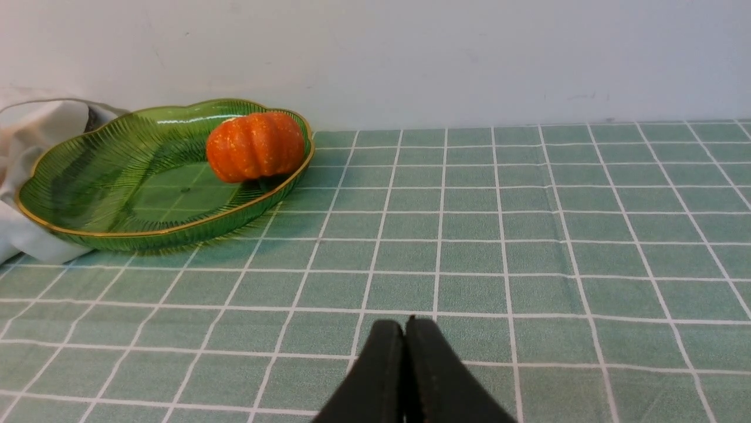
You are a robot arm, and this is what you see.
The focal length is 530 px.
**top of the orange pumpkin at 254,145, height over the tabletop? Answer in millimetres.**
Its top is 65 mm up.

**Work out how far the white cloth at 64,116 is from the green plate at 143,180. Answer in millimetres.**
About 125 mm.

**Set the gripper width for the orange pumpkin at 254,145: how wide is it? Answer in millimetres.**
Approximately 55 mm.

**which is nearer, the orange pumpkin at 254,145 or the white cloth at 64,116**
Closer: the orange pumpkin

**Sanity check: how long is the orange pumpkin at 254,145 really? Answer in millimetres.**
About 86 mm.

